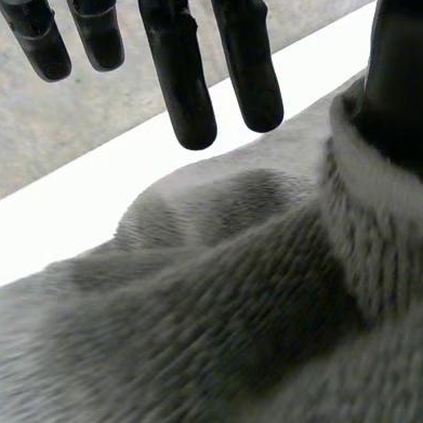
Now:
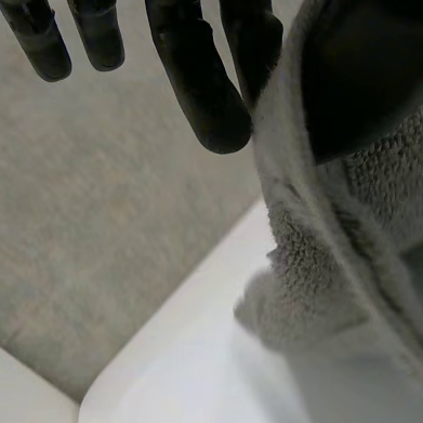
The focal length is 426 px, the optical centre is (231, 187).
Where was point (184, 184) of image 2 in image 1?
[73, 75]
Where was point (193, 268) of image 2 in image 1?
[57, 166]
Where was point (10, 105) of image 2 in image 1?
out of view
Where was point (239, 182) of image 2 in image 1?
[134, 94]
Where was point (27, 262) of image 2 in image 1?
out of view
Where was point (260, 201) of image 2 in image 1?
[149, 121]
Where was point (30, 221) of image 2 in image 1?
out of view
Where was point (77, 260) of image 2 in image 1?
out of view
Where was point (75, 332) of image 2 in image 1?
out of view
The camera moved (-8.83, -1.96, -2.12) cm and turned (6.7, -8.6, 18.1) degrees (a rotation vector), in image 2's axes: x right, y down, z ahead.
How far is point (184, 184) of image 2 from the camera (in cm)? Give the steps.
Same point in image 1: (73, 75)
Lens distortion: small
Without the rotation = (73, 75) rotated by (-6.7, 8.6, -18.1) degrees = (126, 171)
Disparity in x = 126 - 184 = -58 px
Pixels from centre = 126 - 231 = -105 px
Depth = (focal length · move right - pixels from centre · move ahead) / disparity = (426 · (-8.83) - (-105) · (-2.12)) / (-58) = (-3761.58 - 222.6) / (-58) = -3984.18 / (-58) = 68.7 cm
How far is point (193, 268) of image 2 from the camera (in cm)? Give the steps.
Same point in image 1: (57, 166)
Lens distortion: small
Without the rotation = (57, 166) rotated by (-6.7, 8.6, -18.1) degrees = (135, 258)
Disparity in x = 135 - 193 = -58 px
Pixels from centre = 135 - 231 = -96 px
Depth = (focal length · move right - pixels from centre · move ahead) / disparity = (426 · (-8.83) - (-96) · (-2.12)) / (-58) = (-3761.58 - 203.52) / (-58) = -3965.1 / (-58) = 68.4 cm
